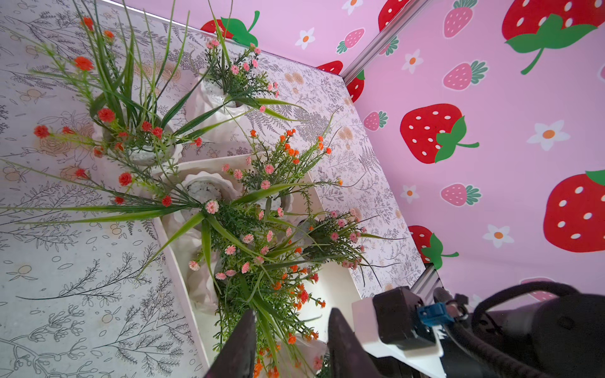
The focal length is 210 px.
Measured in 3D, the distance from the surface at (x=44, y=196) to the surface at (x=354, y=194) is 55.6 cm.
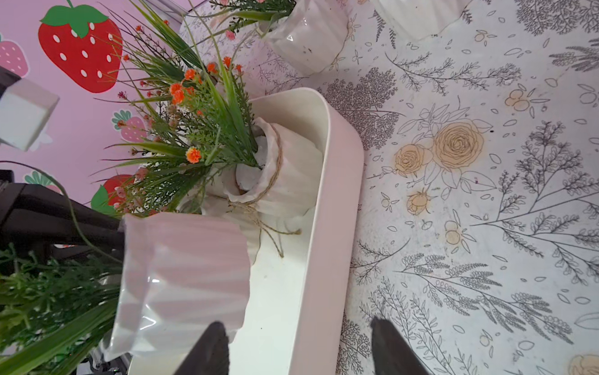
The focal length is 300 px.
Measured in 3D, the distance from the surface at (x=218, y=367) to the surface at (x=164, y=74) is 37.7 cm.
